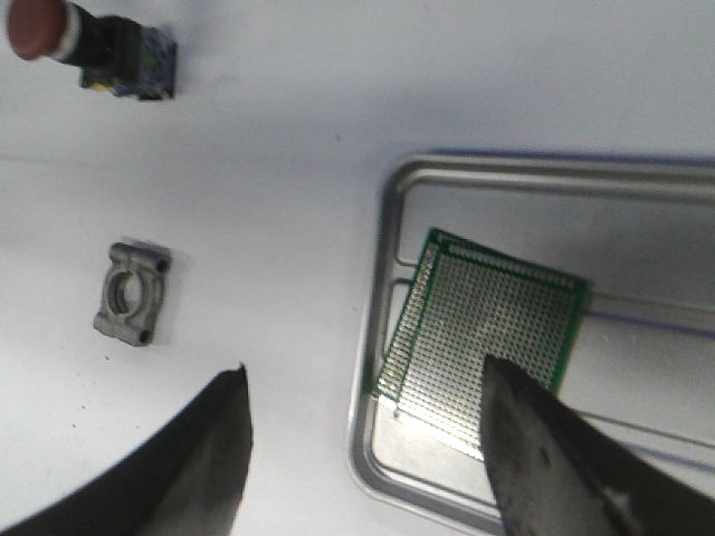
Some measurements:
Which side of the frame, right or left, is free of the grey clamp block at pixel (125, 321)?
right

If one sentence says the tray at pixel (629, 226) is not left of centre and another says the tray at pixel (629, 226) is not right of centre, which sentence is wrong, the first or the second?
the second

